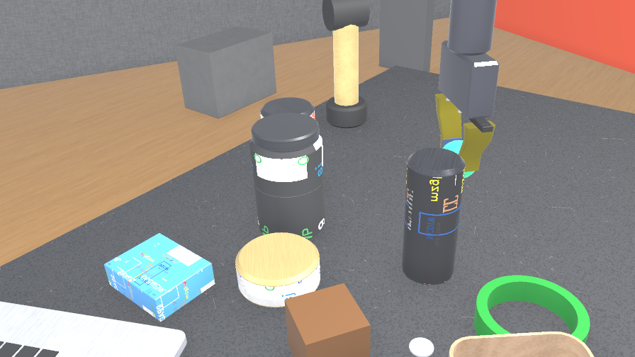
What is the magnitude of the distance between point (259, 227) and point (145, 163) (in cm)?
193.9

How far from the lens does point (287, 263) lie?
53.9cm

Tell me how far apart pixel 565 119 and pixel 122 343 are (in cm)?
74.5

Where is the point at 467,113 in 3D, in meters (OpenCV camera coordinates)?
(0.145, -0.063, 0.530)

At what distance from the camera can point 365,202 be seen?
27.36 inches

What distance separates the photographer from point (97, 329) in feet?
1.648

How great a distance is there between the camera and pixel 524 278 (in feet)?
1.718

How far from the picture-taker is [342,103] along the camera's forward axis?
881mm

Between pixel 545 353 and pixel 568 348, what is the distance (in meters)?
0.017

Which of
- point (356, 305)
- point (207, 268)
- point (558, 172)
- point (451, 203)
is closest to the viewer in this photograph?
point (356, 305)

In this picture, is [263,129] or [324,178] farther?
[324,178]

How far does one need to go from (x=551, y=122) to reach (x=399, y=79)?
31.1 cm

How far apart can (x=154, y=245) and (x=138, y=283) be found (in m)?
0.061

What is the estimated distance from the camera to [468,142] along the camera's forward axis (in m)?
0.541

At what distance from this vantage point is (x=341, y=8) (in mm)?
798

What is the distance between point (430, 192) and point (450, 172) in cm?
2.5

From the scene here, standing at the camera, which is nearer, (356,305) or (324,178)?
(356,305)

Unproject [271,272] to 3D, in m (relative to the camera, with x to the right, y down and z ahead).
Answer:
(-0.044, 0.091, 0.527)

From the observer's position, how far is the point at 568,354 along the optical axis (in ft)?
1.317

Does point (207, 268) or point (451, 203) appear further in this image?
point (207, 268)

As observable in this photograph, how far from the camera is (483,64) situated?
50.7 centimetres

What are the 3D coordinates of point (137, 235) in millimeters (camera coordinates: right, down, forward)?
(-214, 68, 650)

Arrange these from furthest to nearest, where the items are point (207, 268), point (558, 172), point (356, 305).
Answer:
point (558, 172), point (207, 268), point (356, 305)
